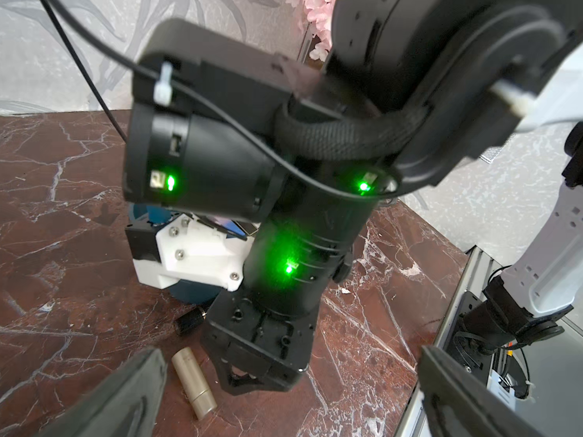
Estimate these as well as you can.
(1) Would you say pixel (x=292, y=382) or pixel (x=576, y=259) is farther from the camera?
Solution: Pixel (x=576, y=259)
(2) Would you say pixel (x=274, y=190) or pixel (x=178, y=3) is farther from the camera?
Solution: Pixel (x=178, y=3)
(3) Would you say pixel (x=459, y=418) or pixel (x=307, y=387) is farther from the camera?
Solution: Pixel (x=307, y=387)
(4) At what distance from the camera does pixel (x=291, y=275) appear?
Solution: Around 15.1 centimetres
